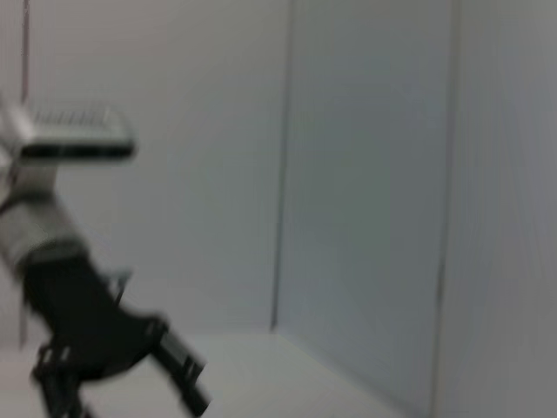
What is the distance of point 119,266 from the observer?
0.833m

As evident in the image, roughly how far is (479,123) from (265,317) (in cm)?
53.6

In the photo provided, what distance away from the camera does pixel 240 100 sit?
34.75 inches

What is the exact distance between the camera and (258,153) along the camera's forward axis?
90.3 cm

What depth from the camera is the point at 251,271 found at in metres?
0.922

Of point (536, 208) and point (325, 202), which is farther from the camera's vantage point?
point (325, 202)

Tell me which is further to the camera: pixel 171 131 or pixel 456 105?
pixel 171 131

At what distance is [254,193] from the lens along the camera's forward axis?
908mm

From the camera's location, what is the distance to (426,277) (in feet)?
1.994

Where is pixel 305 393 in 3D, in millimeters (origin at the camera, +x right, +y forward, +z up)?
(28, 695, -240)

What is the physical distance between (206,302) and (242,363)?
0.504ft

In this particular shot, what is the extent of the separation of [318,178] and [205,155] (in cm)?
19.4

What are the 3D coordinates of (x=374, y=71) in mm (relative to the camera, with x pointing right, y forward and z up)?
(121, 710, 186)

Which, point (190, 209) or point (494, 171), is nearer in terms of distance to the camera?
point (494, 171)

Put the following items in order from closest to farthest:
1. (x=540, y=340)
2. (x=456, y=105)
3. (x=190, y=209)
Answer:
(x=540, y=340) < (x=456, y=105) < (x=190, y=209)

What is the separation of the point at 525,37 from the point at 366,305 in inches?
14.75

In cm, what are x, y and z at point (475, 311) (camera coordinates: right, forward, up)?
(19.6, 54.6, -10.4)

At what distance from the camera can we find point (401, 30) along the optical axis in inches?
26.25

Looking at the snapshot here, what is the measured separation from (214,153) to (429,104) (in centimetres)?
38.4

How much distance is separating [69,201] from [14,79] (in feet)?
0.610

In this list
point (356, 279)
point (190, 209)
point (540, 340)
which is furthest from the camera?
point (190, 209)

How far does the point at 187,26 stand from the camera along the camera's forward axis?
0.840 metres

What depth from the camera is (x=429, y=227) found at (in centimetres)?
60.6
